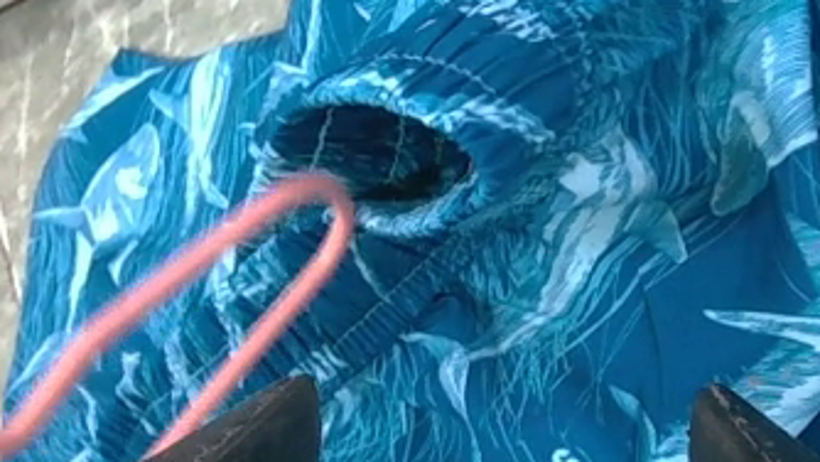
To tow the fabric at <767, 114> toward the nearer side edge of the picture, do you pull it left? No
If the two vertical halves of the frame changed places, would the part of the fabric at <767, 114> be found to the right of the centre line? No
